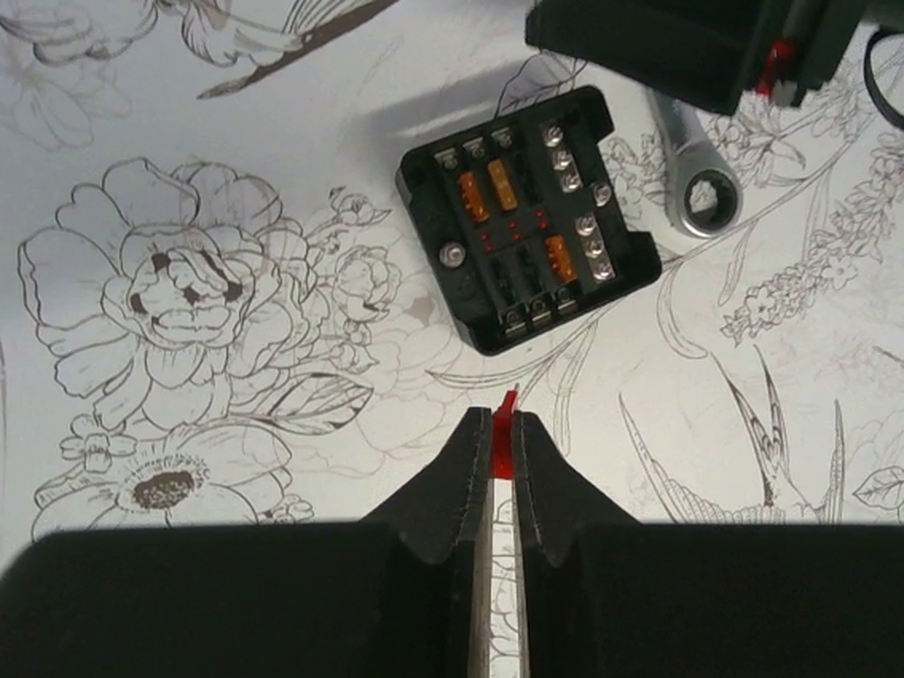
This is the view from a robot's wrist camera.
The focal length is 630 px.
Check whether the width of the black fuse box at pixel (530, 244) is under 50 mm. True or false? false
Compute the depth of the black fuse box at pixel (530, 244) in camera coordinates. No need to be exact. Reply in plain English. The distance from the camera to the black fuse box at pixel (530, 244) is 26 cm.
